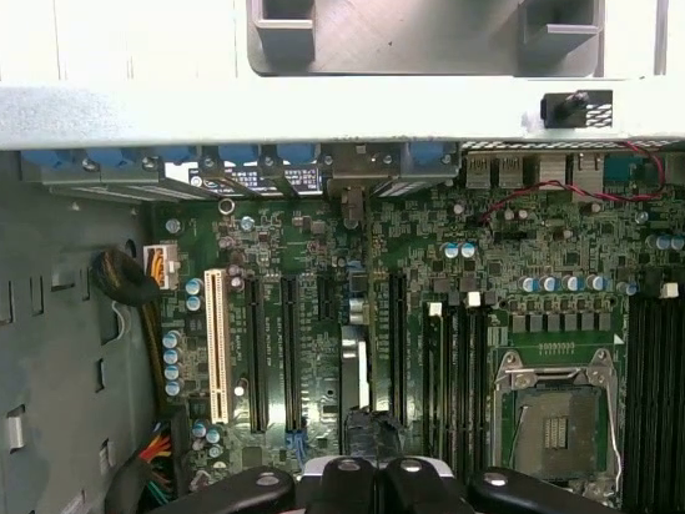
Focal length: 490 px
Let me know the depth of pixel (240, 15). (in inches) Answer: 11.6 inches
If I'm looking through this camera, how far away is pixel (66, 343) in inches? Answer: 7.7 inches
Give a pixel on the open processor socket, and its distance along the optical axis in inches. Answer: (555, 426), 11.4 inches
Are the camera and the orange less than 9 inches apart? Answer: not in view
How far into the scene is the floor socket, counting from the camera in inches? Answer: floor socket not visible
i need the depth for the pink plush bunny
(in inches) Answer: not in view
